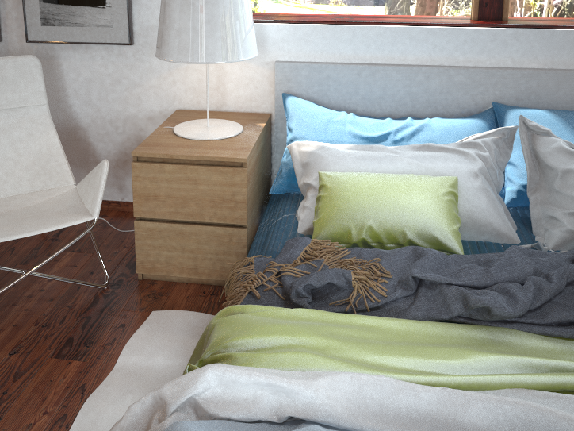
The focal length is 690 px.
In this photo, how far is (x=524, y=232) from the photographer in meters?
2.43

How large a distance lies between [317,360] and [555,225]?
1142mm

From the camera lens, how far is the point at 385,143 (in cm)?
266

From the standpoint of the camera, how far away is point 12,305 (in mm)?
2514

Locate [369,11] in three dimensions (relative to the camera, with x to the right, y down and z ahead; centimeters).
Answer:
(36, -88, 292)

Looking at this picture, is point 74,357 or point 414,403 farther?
point 74,357

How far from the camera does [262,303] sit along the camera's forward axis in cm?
198

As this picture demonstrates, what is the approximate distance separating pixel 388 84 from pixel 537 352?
1456 millimetres

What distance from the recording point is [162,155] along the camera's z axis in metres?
2.48

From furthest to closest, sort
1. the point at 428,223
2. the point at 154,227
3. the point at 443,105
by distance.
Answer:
the point at 443,105
the point at 154,227
the point at 428,223

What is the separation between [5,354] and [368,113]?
165 cm

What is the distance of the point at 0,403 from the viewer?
80.7 inches

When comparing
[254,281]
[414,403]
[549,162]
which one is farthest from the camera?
[549,162]

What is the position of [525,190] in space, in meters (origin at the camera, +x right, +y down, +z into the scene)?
(0.87, -0.10, 2.61)

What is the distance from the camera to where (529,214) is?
2568mm

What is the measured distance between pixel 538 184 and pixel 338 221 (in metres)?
0.75

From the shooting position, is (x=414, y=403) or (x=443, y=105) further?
(x=443, y=105)

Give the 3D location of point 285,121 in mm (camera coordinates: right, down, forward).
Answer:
(-8, -403, 2987)

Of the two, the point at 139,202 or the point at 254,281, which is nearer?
the point at 254,281

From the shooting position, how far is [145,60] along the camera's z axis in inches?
118

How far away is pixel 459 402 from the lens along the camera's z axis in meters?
1.52

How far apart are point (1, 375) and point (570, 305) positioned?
162cm

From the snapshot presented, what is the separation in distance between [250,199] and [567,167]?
109 cm
